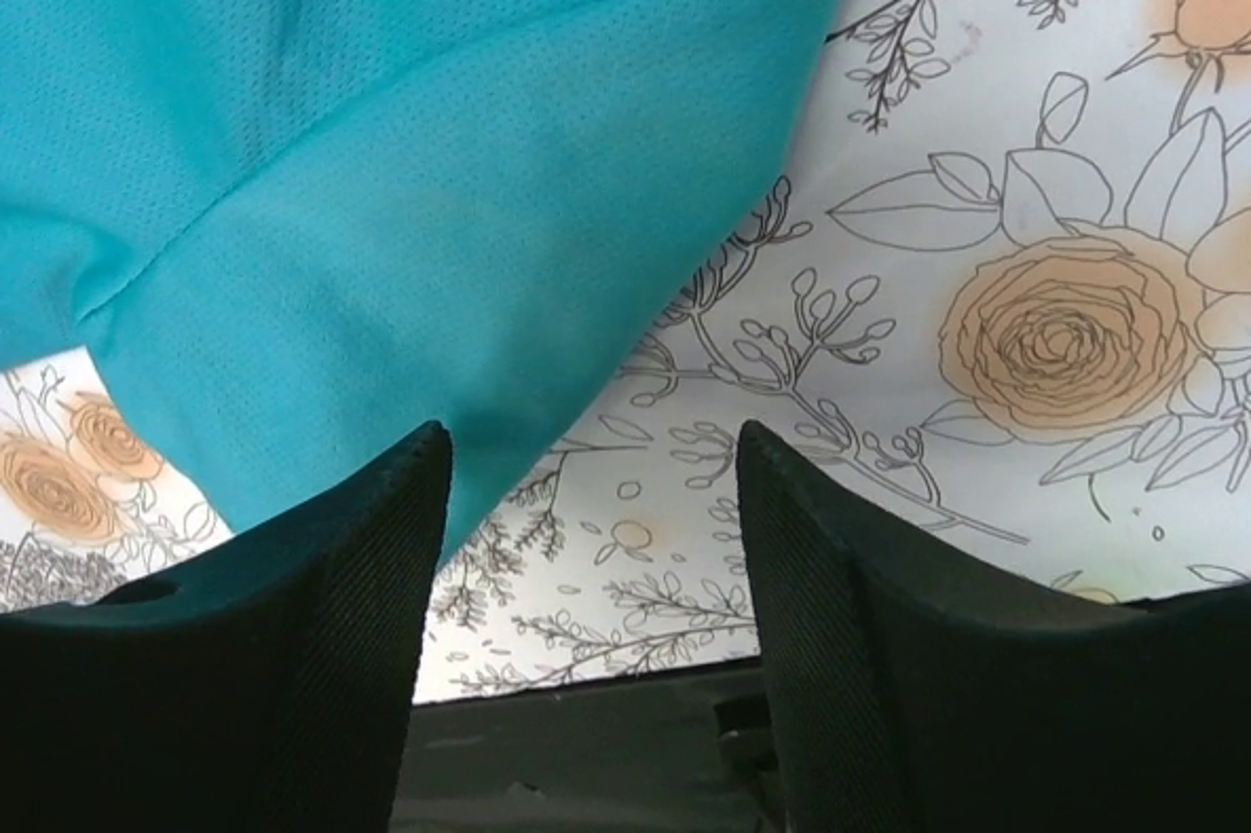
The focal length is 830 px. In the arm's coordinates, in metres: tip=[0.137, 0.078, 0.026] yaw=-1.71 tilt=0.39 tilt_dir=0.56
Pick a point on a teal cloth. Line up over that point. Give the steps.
Teal cloth: pixel (347, 123)
Spot straight below the gripper: (617, 381)
Error right in the picture: about -0.040 m
Error up in the picture: about 0.054 m
Picture right, in the arm's axes = (cos(yaw), sin(yaw)) = (cos(-1.71), sin(-1.71)) = (-0.139, -0.990)
Picture up, in the arm's axes = (-sin(yaw), cos(yaw)) = (0.990, -0.139)
Move = error right * picture right + error up * picture up = -0.040 * (-0.139, -0.990) + 0.054 * (0.990, -0.139) = (0.059, 0.032) m
Goal = tip + move = (0.137, 0.078) + (0.059, 0.032) = (0.196, 0.110) m
Distance to move = sqrt(0.059^2 + 0.032^2) = 0.067 m
Lined up already (within 0.02 m)? 0.067 >= 0.02, so no
